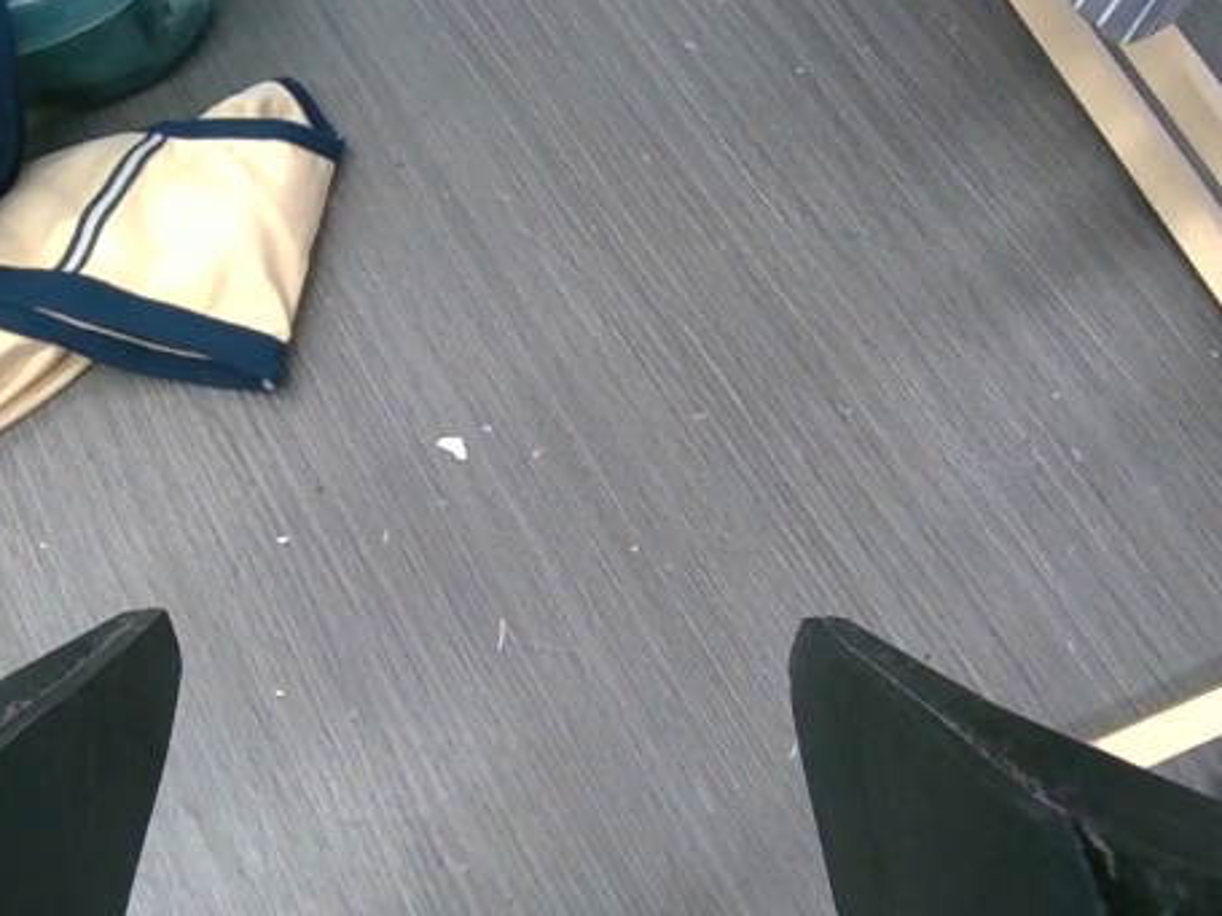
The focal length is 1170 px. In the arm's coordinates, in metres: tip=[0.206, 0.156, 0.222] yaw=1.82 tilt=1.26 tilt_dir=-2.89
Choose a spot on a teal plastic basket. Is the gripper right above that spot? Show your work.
Teal plastic basket: at (114, 9)
Going straight down, the gripper lands at: (480, 829)
Offset right in the picture: about -0.114 m
Offset up in the picture: about 0.236 m
Picture right, in the arm's axes = (cos(yaw), sin(yaw)) = (cos(1.82), sin(1.82)) = (-0.247, 0.969)
Picture up, in the arm's axes = (-sin(yaw), cos(yaw)) = (-0.969, -0.247)
Move = offset right * picture right + offset up * picture up = -0.114 * (-0.247, 0.969) + 0.236 * (-0.969, -0.247) = (-0.201, -0.169) m
Goal = tip + move = (0.206, 0.156) + (-0.201, -0.169) = (0.005, -0.013) m
Length of the move = sqrt((-0.201)^2 + (-0.169)^2) = 0.263 m
Lined up (within 0.02 m)? 0.263 >= 0.02, so no
